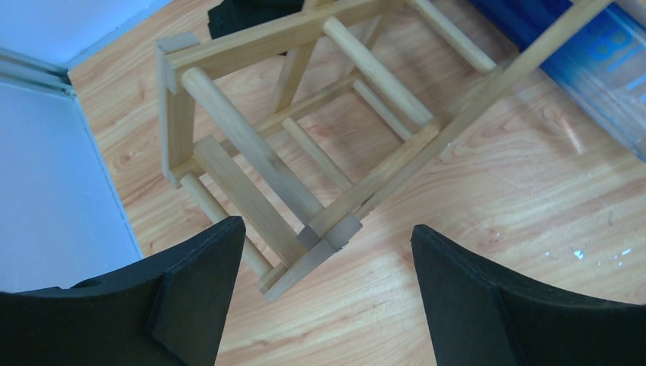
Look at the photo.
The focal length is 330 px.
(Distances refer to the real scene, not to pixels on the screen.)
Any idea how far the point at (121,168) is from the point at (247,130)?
approximately 38.1 centimeters
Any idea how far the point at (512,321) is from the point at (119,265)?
approximately 50.6 centimeters
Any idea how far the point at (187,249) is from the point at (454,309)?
approximately 8.4 centimeters
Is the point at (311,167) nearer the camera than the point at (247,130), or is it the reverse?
the point at (247,130)
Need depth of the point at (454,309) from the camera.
approximately 9.8 centimeters
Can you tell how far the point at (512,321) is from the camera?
approximately 6.7 centimeters
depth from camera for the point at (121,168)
approximately 44.5 centimeters
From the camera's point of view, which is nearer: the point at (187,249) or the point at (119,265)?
the point at (187,249)
